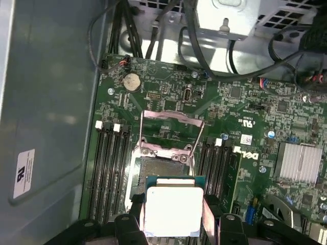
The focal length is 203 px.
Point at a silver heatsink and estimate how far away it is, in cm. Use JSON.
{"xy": [299, 162], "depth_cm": 23.3}
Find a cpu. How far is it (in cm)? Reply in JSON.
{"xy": [171, 209], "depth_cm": 14.6}
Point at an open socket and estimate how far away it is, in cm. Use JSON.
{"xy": [161, 171], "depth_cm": 24.2}
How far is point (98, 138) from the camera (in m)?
0.239
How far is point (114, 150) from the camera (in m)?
0.242
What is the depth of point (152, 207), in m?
0.144
